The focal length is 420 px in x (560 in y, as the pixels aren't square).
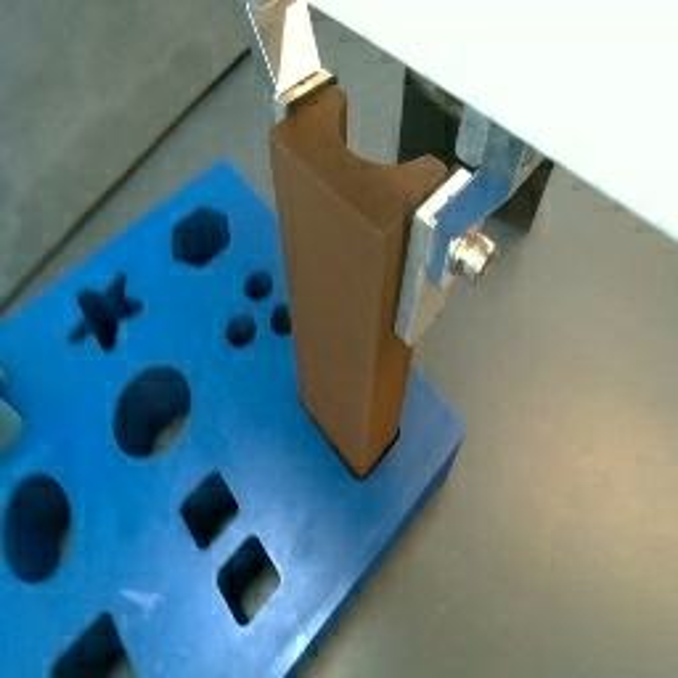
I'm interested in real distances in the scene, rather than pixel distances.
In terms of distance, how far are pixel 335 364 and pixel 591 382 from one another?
20.4 centimetres

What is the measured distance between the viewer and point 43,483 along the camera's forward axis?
221 millimetres

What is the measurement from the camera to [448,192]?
10.6cm

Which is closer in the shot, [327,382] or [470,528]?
[327,382]

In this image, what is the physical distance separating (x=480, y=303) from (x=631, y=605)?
0.161 meters

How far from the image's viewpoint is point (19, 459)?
8.55 inches

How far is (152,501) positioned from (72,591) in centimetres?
4.3

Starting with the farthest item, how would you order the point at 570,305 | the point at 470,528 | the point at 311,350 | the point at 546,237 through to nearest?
1. the point at 546,237
2. the point at 570,305
3. the point at 470,528
4. the point at 311,350

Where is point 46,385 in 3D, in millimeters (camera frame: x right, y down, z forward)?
(-163, 19, 235)

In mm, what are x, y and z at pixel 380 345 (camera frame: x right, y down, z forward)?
(16, 1, 137)

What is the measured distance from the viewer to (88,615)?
18.4 centimetres

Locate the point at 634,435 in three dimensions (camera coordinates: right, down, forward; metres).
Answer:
(0.190, 0.044, 0.257)

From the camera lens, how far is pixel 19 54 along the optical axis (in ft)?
1.089

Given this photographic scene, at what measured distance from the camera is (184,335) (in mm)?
245

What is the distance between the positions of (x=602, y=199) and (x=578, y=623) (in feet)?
0.836

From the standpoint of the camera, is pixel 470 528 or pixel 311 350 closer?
pixel 311 350

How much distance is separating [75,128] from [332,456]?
12.62 inches

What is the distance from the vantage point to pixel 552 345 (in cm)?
28.7

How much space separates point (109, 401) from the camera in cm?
22.9

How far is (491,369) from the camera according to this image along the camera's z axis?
0.282 metres

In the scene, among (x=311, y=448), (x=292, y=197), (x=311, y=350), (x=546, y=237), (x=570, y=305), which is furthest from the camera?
(x=546, y=237)

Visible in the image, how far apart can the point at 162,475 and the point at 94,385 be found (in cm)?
6.3

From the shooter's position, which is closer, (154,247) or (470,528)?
(470,528)
